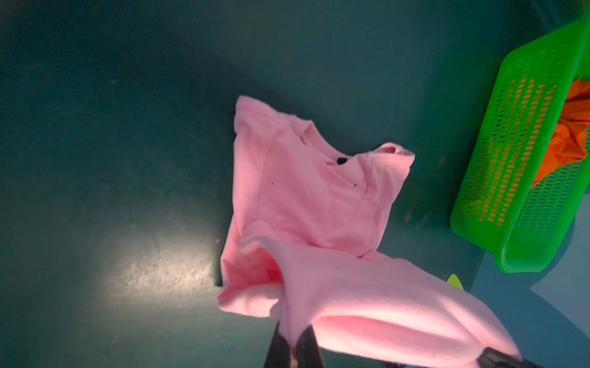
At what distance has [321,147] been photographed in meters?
0.240

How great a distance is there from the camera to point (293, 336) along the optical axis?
2.98 inches

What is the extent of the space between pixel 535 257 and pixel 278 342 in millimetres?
580

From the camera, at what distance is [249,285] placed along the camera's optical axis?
0.230m

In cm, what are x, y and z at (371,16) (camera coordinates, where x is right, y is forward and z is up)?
(9.1, 23.9, 18.7)

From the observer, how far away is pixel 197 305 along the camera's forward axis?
0.229 meters

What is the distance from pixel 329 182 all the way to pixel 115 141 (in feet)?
0.682

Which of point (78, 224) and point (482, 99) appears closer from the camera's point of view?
point (78, 224)

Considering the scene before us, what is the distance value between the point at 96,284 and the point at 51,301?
32mm

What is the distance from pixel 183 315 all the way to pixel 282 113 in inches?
9.03

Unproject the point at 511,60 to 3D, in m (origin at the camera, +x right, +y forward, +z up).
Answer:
(0.362, 0.342, 0.198)

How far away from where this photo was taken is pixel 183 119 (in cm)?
18.4

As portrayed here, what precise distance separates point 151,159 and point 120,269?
10.0 centimetres

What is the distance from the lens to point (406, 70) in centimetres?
27.9

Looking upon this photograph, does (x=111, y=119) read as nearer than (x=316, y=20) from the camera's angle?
Yes

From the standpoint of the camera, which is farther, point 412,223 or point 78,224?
point 412,223

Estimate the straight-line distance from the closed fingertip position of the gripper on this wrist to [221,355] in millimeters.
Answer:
234

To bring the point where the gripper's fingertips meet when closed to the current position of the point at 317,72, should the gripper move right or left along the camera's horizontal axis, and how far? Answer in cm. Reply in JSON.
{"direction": "right", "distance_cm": 2.8}

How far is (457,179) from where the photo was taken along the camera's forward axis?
1.270 ft

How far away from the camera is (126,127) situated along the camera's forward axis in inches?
6.66

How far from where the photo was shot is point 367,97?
262mm

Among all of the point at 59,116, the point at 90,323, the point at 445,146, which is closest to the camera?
the point at 59,116

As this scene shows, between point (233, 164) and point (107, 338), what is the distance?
0.646 ft

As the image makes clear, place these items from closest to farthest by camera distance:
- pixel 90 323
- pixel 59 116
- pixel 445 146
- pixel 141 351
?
1. pixel 59 116
2. pixel 90 323
3. pixel 141 351
4. pixel 445 146

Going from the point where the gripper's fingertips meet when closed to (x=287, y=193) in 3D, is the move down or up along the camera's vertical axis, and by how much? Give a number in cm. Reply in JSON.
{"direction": "up", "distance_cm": 4.5}

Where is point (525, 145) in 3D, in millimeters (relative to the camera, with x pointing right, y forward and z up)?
(349, 309, 60)

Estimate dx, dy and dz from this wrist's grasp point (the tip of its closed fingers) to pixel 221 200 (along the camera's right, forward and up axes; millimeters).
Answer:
(-73, 120, 39)
